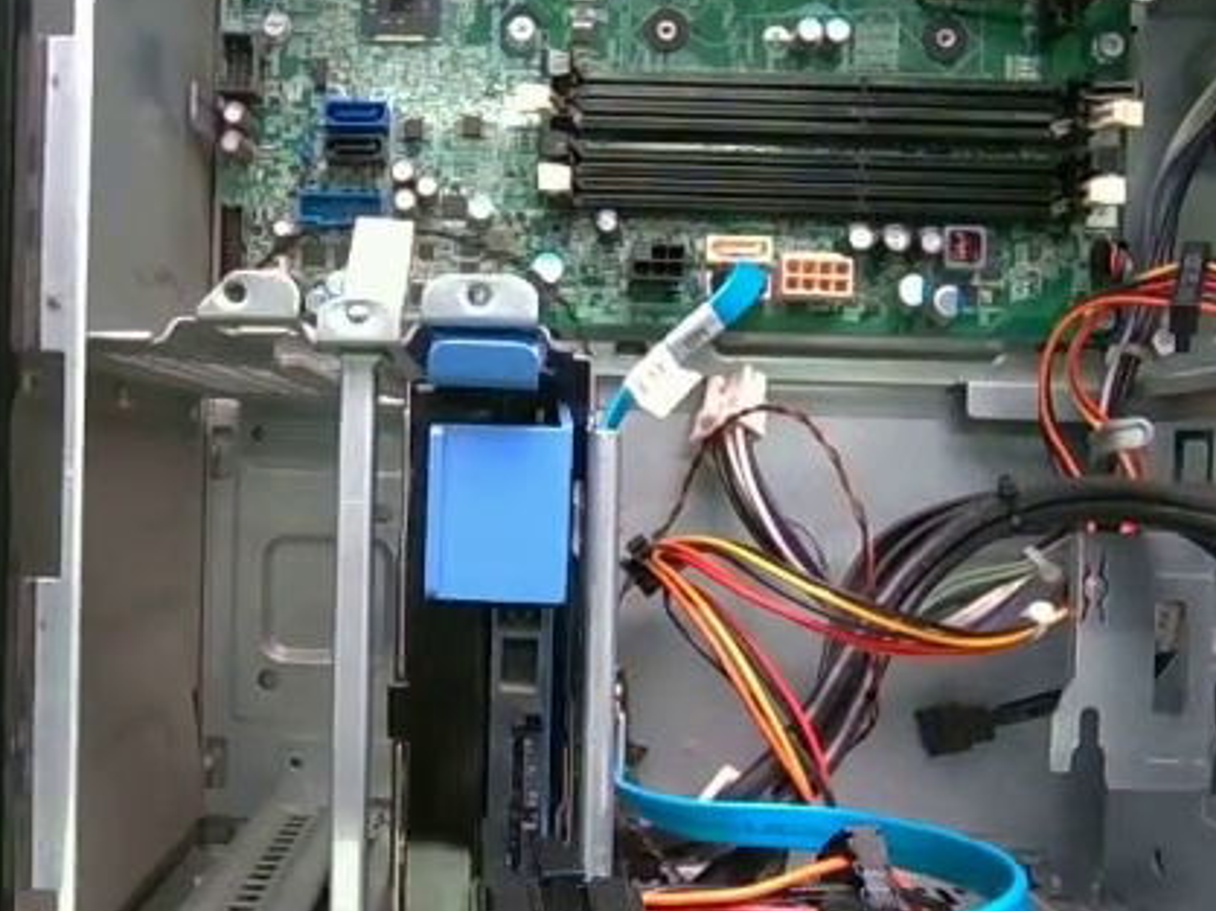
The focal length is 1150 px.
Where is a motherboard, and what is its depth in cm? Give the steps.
Location: (597, 24)
Edges: (225, 50), (1133, 56)
Span in the image = sqrt((1133 - 225)^2 + (56 - 50)^2) = 908 px
True span ≈ 24.0 cm
Distance from the camera = focal length * true span / span in the image = 1150 * 24.0 / 908 = 30.4 cm
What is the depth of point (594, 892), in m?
0.14
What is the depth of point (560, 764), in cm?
17.9
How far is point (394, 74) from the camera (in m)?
0.31
